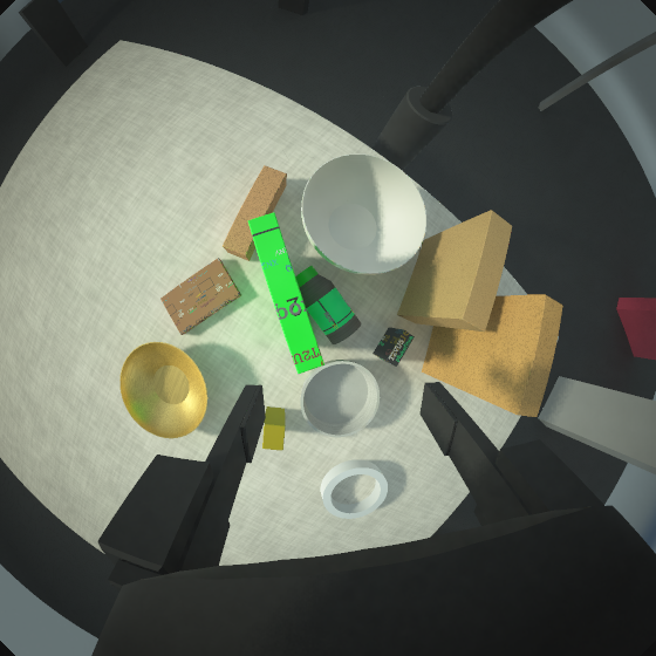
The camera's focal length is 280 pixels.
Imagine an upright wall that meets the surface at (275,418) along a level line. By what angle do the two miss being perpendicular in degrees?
90
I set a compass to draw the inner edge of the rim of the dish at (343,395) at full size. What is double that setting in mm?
93
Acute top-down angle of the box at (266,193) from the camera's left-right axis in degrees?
67
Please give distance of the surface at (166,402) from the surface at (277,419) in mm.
161
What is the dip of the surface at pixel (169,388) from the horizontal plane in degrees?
0
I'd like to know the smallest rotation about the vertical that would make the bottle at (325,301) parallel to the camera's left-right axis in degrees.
53
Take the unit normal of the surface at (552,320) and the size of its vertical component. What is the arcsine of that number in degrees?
90
